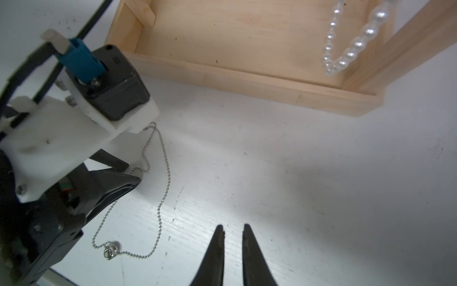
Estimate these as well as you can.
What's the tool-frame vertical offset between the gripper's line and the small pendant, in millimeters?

104 mm down

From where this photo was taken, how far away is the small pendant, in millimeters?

roughly 193 mm

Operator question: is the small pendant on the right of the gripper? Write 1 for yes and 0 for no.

0

